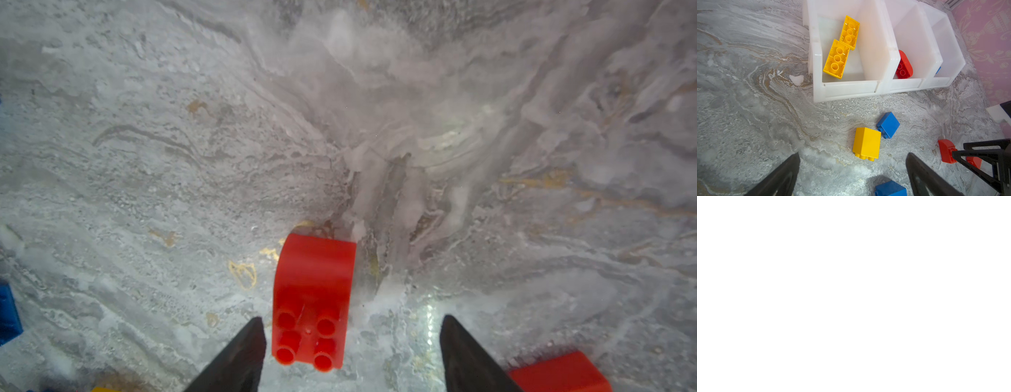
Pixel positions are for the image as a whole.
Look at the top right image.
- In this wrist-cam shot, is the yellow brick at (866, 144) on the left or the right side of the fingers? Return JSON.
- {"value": "right"}
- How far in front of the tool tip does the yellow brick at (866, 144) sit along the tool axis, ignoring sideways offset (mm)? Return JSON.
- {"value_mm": 59}
